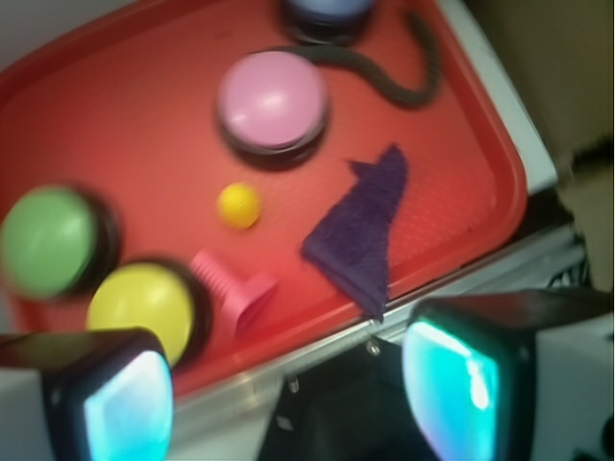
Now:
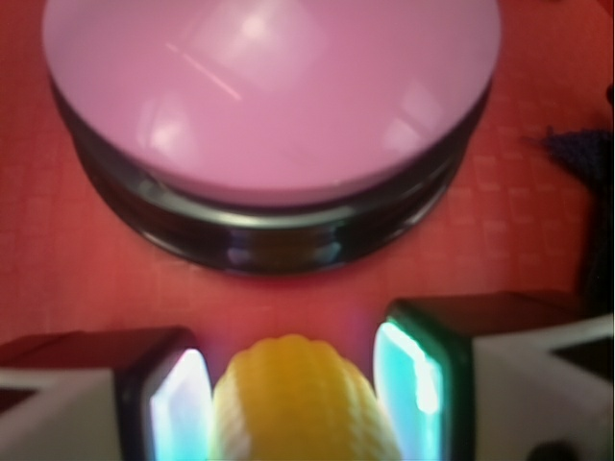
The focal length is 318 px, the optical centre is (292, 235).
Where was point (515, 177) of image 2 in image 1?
[333, 168]
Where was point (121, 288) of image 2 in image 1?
[210, 155]
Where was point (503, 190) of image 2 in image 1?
[326, 170]
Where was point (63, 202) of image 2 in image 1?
[202, 125]
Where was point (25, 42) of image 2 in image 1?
[202, 66]
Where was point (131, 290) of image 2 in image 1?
[212, 156]
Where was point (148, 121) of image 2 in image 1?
[234, 121]
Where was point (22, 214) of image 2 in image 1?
[189, 124]
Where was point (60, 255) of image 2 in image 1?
[196, 140]
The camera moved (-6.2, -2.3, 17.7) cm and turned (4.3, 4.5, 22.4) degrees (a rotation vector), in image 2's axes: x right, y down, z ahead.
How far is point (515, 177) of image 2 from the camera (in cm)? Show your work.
Same point in image 1: (333, 168)
Lens distortion: too large to triangulate
Depth ≈ 7.6 cm
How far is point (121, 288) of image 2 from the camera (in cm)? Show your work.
Same point in image 1: (210, 155)
Lens distortion: small
With the camera's turn undone = (210, 155) rotated by (-4.3, -4.5, -22.4) degrees = (164, 220)
Shift in y = 220 - 288 = -68 px
Pixels from centre = 220 - 235 = -15 px
Depth = (focal length · move down - pixels from centre · move ahead) / shift = (318 · (-2.3) - (-15) · 17.7) / (-68) = (-731.4 - (-265.5)) / (-68) = -465.9 / (-68) = 6.9 cm
